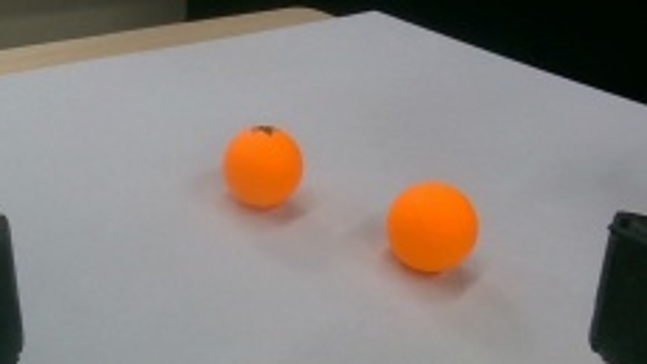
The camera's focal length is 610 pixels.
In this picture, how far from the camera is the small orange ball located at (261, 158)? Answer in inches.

11.3 in

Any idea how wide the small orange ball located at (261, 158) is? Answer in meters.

0.038 m

